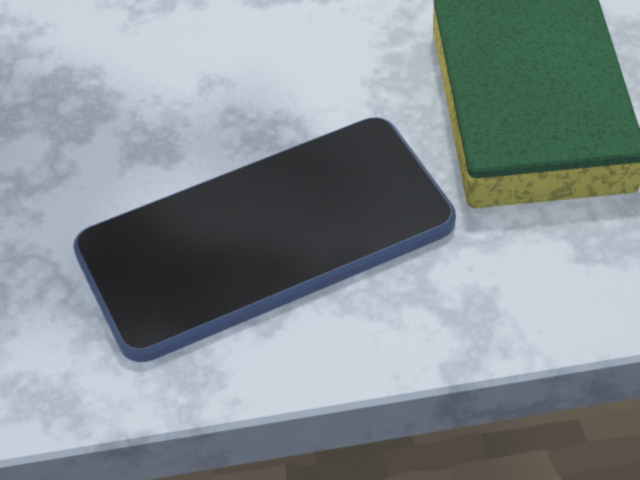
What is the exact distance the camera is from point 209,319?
527 millimetres

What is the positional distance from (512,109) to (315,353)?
0.133 metres

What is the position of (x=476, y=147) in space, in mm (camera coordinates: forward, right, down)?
(553, 63, -37)

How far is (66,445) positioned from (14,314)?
0.067m

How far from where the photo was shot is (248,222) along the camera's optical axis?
557 mm

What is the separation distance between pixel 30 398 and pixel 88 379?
23mm

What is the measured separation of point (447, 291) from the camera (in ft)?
1.771

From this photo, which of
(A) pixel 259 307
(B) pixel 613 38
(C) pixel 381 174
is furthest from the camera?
(B) pixel 613 38

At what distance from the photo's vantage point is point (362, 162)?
574 mm

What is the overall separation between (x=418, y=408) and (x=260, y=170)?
0.412 feet

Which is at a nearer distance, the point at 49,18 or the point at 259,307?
the point at 259,307

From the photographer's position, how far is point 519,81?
57.5cm

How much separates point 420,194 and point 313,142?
54 millimetres

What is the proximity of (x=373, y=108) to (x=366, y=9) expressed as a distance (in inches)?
2.57

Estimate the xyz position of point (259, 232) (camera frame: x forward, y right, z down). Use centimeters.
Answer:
(55.3, -2.4, -0.3)

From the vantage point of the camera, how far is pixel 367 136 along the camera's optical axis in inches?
22.97

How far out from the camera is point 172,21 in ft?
2.127

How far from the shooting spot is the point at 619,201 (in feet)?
1.851

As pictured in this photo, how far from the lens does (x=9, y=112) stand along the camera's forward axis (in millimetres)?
616

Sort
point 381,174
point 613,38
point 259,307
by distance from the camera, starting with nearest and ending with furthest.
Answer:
point 259,307, point 381,174, point 613,38

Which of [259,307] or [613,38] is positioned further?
[613,38]

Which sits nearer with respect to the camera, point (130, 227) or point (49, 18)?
point (130, 227)

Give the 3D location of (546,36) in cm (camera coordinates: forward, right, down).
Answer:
(59.1, 9.8, -8.8)
